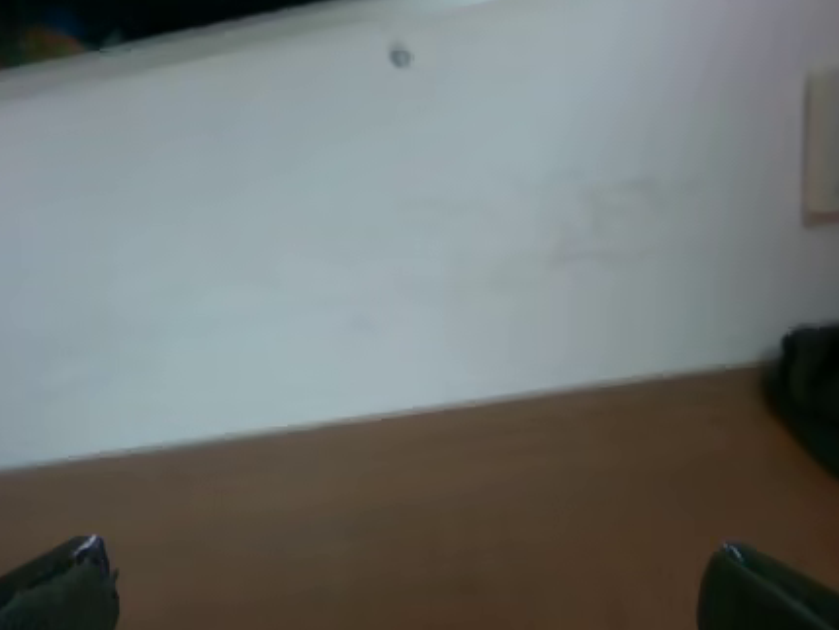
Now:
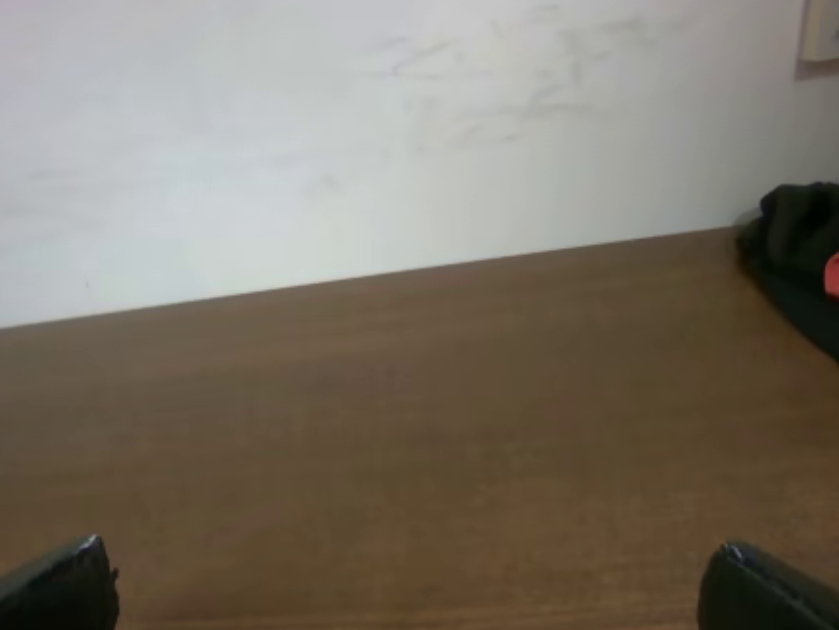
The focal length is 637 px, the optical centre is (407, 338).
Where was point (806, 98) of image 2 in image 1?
[815, 245]
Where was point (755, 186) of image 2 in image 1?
[773, 323]
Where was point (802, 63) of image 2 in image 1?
[808, 214]
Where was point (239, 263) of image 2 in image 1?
[278, 397]
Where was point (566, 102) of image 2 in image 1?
[587, 251]
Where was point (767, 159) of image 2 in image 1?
[783, 300]
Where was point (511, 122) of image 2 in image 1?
[536, 269]
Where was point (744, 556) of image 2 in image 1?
on the gripper
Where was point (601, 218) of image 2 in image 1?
[626, 355]
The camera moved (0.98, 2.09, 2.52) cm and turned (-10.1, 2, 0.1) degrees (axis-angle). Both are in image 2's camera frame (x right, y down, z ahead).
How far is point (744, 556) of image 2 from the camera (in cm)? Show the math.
Same point in image 1: it moves with the camera, so can't triangulate
Estimated depth ≈ 8.6 cm
